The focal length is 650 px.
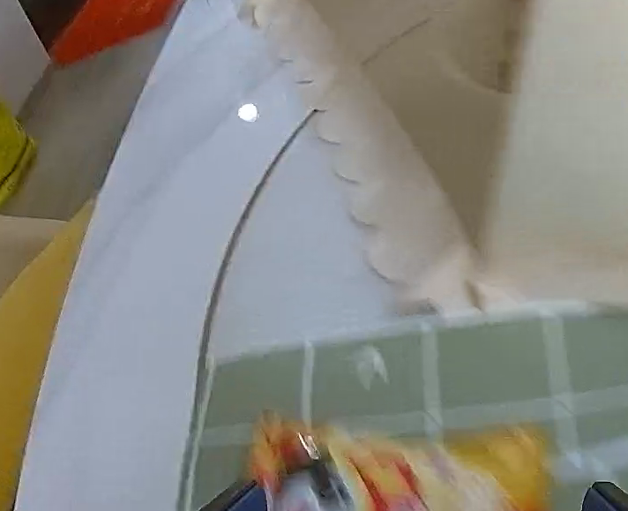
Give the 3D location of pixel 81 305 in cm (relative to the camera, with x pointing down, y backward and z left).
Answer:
(2.4, -34.4, 12.7)

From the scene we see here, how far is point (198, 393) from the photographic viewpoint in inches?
10.81

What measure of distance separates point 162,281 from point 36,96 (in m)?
2.627

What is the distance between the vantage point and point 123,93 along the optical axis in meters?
2.302

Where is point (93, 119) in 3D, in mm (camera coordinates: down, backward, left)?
(-497, -2252, 801)

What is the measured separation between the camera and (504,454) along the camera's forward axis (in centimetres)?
20.1

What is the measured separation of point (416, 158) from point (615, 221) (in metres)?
0.107

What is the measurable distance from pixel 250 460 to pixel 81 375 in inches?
4.48

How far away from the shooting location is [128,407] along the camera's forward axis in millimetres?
284

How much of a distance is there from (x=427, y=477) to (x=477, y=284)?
0.091m

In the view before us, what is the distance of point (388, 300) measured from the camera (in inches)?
10.69

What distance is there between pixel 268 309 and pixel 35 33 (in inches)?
113.45

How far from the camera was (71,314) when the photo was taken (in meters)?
0.342

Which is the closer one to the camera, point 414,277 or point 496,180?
point 496,180

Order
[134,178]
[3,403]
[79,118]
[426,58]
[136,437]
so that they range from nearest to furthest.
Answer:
[136,437] → [426,58] → [134,178] → [3,403] → [79,118]

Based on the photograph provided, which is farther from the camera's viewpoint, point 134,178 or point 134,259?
point 134,178

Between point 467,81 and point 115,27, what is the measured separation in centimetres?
285.5

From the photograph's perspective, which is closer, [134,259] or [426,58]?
[426,58]

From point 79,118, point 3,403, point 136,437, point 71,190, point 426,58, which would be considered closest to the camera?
point 136,437

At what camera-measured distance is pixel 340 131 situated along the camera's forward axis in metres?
0.367

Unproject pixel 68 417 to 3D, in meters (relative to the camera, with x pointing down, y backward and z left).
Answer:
(0.073, -0.292, 0.119)

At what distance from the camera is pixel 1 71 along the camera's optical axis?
2372 millimetres

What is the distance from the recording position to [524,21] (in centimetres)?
22.2
